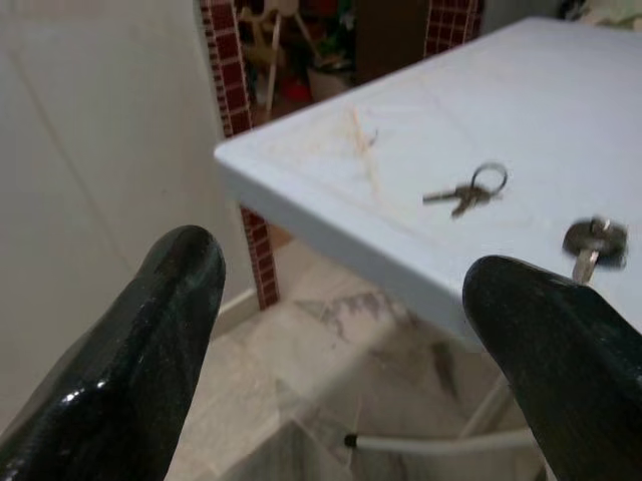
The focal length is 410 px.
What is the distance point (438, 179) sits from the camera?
1.163ft

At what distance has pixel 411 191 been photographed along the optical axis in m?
0.342

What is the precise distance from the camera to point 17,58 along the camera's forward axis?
61.1 centimetres

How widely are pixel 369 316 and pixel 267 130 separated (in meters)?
0.820

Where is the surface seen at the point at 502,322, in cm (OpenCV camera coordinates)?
(3.9, 1.8, 9.0)

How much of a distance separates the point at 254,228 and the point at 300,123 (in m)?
0.597

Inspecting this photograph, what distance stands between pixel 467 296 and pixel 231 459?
3.104 feet

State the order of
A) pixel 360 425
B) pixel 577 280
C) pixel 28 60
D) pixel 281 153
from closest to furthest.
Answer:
pixel 577 280
pixel 281 153
pixel 28 60
pixel 360 425

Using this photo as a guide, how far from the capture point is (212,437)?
92.7 centimetres

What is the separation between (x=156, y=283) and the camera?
0.240 ft

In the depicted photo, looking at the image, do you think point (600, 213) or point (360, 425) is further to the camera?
point (360, 425)

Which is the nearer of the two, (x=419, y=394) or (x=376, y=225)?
(x=376, y=225)

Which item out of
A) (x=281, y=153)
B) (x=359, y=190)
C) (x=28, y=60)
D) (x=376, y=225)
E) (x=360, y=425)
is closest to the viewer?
(x=376, y=225)

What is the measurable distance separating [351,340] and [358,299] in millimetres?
153

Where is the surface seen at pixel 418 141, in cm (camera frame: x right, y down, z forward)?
(9.4, -9.8, 41.5)

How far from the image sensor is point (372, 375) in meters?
1.020

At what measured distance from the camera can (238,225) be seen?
1.015 metres

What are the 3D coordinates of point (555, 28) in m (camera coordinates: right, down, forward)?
(0.480, -0.440, 0.854)

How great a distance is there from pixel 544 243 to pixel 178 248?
0.270 metres

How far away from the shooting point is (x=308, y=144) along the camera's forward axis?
41.7cm

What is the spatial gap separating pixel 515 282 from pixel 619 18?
4.672 feet

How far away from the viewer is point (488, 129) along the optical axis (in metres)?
0.432
